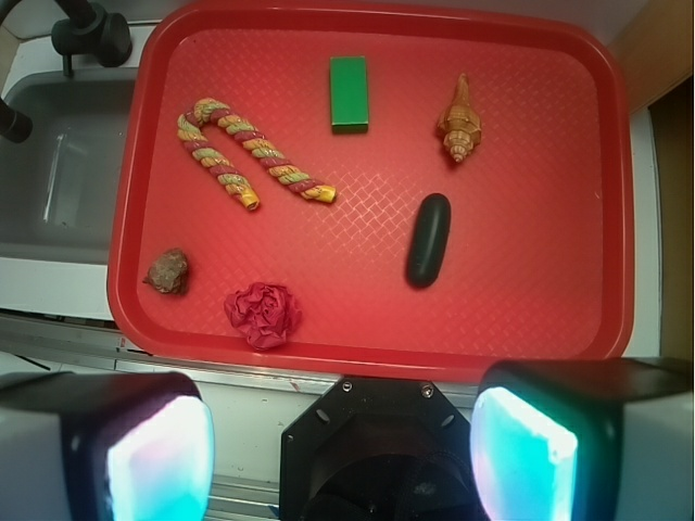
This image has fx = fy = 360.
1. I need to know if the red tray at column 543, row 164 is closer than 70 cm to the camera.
Yes.
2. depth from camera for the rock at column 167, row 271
27.0 cm.
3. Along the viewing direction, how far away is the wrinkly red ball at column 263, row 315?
25.8 cm.
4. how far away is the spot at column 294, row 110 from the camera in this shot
30.6 cm.
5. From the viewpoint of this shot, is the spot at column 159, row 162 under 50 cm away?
Yes.
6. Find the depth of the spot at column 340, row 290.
29.2 cm.
